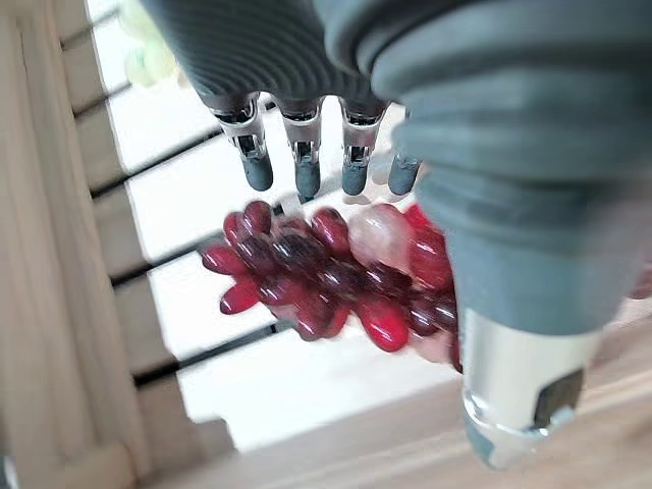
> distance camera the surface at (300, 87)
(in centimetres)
8.4 centimetres or so.
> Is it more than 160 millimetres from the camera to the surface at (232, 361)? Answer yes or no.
yes
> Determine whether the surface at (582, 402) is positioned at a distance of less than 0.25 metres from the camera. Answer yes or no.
yes
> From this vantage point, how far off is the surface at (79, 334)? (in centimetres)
Close to 21.3 centimetres.
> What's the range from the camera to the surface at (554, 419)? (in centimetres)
I'd estimate 7.7 centimetres.
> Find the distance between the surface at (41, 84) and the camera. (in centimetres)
About 24.8 centimetres from the camera.
